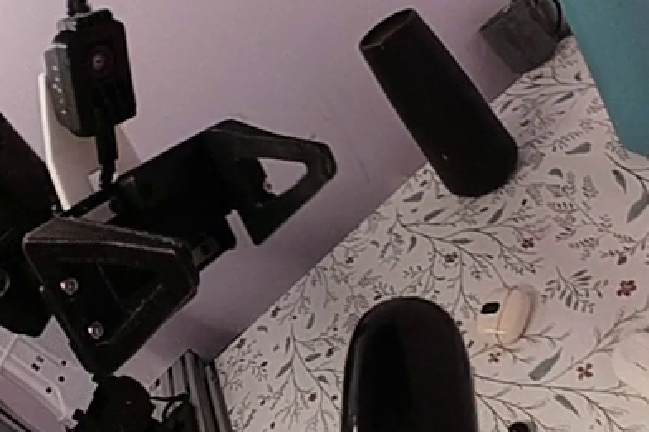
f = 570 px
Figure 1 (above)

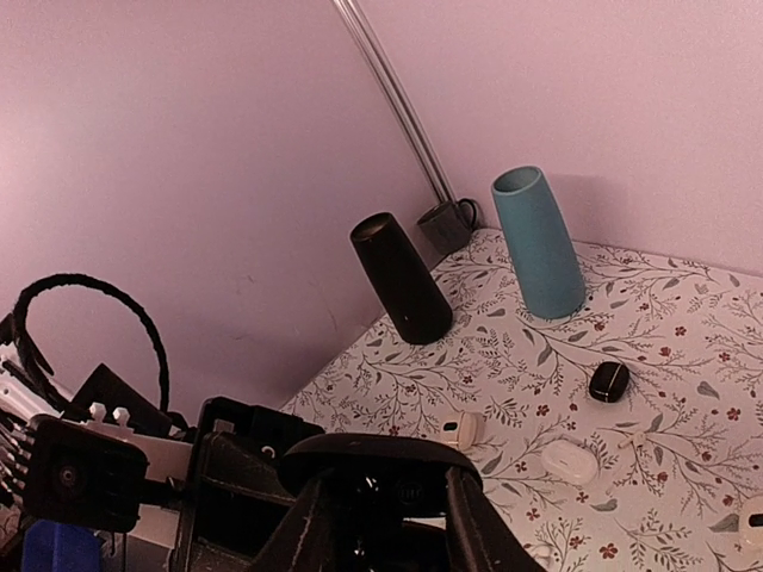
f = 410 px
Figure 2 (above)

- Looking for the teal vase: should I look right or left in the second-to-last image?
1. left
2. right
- 2
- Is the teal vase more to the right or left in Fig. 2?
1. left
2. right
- 2
